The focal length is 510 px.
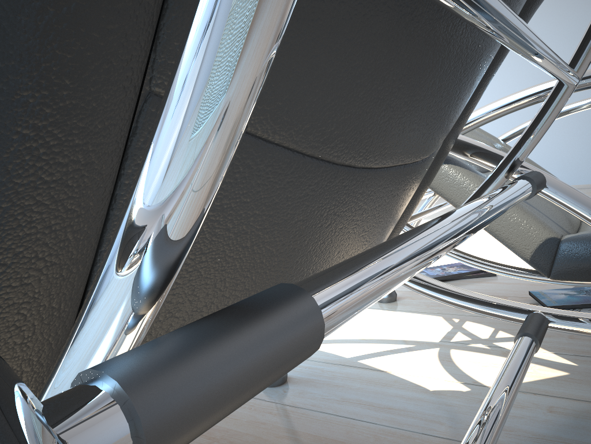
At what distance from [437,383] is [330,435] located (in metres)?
0.33

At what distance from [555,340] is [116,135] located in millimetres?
1481

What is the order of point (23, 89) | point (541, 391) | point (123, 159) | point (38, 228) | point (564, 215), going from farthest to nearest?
point (564, 215) > point (541, 391) > point (123, 159) > point (38, 228) > point (23, 89)

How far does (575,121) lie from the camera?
5092 mm

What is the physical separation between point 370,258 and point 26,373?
197 millimetres

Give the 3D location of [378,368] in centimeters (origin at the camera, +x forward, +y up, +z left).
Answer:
(136, -39, -22)

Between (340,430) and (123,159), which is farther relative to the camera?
(340,430)

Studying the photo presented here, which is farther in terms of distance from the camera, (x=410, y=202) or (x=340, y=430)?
(x=340, y=430)

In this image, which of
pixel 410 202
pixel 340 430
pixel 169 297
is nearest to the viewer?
pixel 169 297

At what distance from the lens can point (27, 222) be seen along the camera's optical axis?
8.8 inches

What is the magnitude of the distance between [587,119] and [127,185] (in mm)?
5696

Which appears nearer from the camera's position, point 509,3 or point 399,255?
point 399,255

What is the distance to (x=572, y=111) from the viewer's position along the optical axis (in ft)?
5.04

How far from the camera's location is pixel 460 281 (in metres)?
2.14

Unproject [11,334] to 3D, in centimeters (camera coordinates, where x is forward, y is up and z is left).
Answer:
(25, -6, 14)

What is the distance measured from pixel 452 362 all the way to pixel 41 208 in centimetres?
130

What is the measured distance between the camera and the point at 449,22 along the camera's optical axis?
35cm

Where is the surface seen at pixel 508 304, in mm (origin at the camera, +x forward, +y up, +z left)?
(780, -126, -324)

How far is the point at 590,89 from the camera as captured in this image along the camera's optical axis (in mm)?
4980

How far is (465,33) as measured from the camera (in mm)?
381

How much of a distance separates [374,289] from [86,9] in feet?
0.55

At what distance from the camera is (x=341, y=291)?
218 millimetres

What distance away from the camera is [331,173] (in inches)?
14.1
